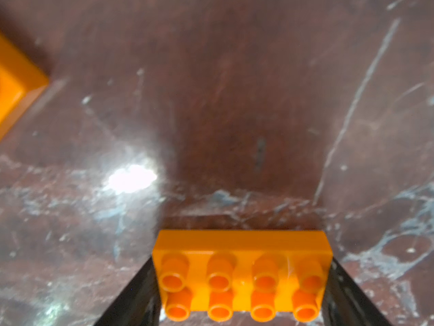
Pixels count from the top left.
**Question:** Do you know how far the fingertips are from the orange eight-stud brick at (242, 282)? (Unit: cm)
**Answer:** 1cm

